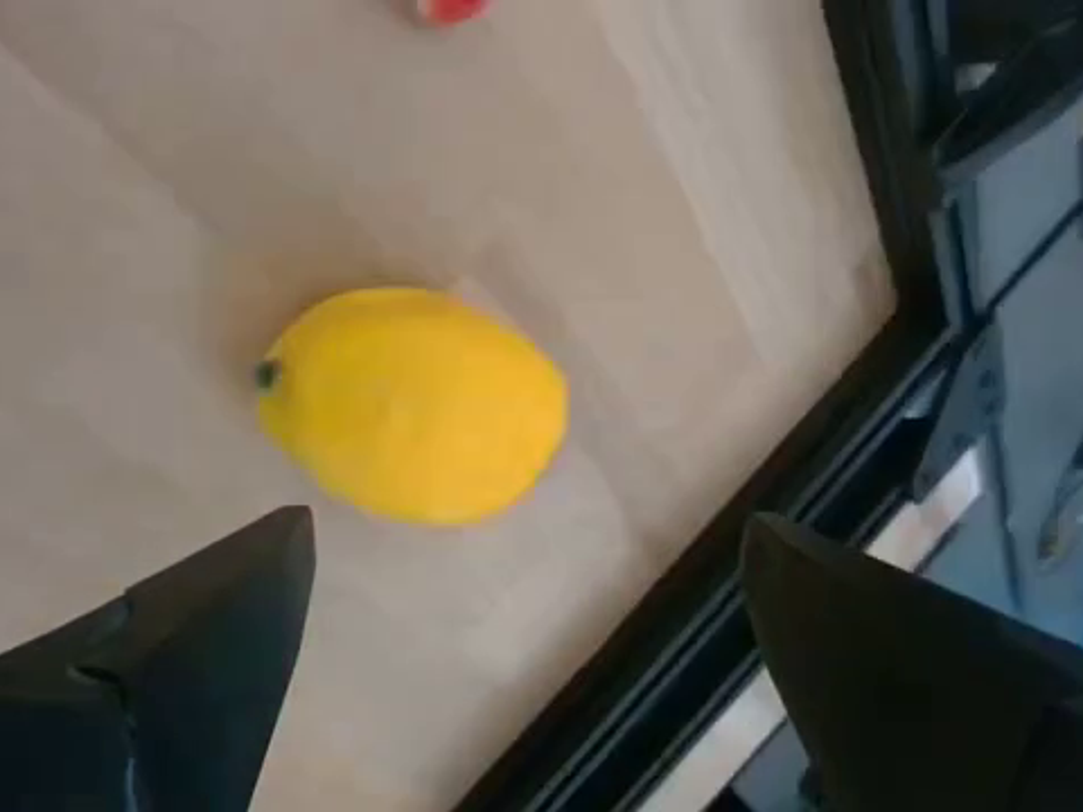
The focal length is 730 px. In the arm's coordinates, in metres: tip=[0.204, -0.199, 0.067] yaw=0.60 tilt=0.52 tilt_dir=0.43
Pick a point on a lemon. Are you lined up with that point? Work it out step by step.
Lemon: at (414, 402)
Going straight down, the gripper lands at: (419, 424)
Error right in the image ≈ 0.000 m
Error up in the image ≈ 0.004 m
Image right, in the arm's axes = (cos(yaw), sin(yaw)) = (cos(0.60), sin(0.60)) = (0.825, 0.565)
Image up, in the arm's axes = (-sin(yaw), cos(yaw)) = (-0.565, 0.825)
Move = error right × image right + error up × image up = 0.000 × (0.825, 0.565) + 0.004 × (-0.565, 0.825) = (-0.002, 0.003) m
Goal = tip + move = (0.204, -0.199) + (-0.002, 0.003) = (0.202, -0.196) m
Length of the move = √((-0.002)² + 0.003²) = 0.004 m
Lined up (within 0.02 m)? 0.004 < 0.02, so yes
